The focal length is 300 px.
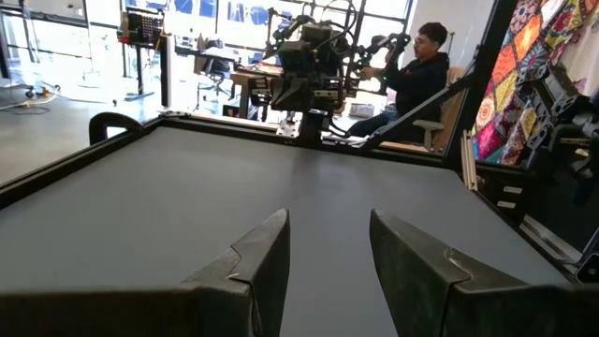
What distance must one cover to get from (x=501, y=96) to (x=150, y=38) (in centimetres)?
411.0

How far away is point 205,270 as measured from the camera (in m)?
0.065

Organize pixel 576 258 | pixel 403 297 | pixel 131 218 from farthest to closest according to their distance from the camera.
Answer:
pixel 576 258 > pixel 131 218 > pixel 403 297

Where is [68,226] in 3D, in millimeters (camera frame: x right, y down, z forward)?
(-275, 64, 352)

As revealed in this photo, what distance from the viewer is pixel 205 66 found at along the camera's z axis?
4.326m

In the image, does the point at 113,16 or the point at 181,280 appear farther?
the point at 113,16

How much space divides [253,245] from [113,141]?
0.612m

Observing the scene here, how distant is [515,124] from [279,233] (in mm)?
3308

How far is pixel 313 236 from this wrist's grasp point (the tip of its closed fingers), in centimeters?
30.9

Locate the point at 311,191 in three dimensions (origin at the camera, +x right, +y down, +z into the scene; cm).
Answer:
(1.5, 3.5, 53.6)

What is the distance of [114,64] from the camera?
452.2cm

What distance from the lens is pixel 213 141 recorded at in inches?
27.59

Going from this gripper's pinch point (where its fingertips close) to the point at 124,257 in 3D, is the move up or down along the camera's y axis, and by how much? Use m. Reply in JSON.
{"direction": "down", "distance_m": 0.073}

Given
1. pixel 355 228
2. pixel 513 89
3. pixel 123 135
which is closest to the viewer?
pixel 355 228

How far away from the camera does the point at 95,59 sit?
4410 millimetres

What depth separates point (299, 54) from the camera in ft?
1.780

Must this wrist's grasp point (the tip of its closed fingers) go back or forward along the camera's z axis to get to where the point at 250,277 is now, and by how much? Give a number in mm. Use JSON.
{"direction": "back", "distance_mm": 49}

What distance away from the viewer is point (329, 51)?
1.876 ft

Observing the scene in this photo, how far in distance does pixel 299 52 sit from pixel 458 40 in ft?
16.189

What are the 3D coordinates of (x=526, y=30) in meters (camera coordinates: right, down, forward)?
(2.060, -1.301, 2.761)

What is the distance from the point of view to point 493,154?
2.973 metres

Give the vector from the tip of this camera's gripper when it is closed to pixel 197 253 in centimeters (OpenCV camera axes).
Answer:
(-12.9, 7.4, 23.5)

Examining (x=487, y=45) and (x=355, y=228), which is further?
(x=487, y=45)

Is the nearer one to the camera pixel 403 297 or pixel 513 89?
pixel 403 297

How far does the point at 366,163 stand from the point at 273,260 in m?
0.670

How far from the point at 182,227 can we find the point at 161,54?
4071mm

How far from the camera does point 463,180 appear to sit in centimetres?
71.2
